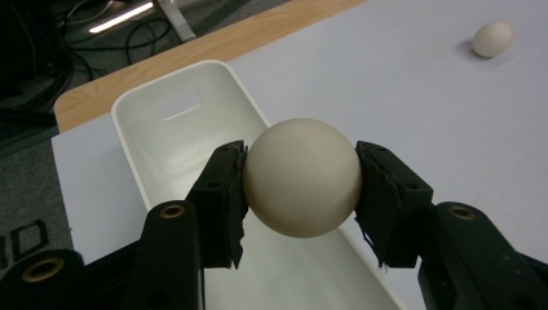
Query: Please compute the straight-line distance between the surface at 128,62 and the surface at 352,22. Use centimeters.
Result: 127.3 centimeters.
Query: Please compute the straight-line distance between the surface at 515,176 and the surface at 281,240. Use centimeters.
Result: 23.6 centimeters.
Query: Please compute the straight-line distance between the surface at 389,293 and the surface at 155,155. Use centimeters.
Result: 22.6 centimeters.
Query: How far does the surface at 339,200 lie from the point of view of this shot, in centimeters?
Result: 8.5 centimeters.
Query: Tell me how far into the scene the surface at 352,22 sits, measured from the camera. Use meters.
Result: 0.403 meters.
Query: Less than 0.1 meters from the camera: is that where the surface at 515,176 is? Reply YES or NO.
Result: NO.
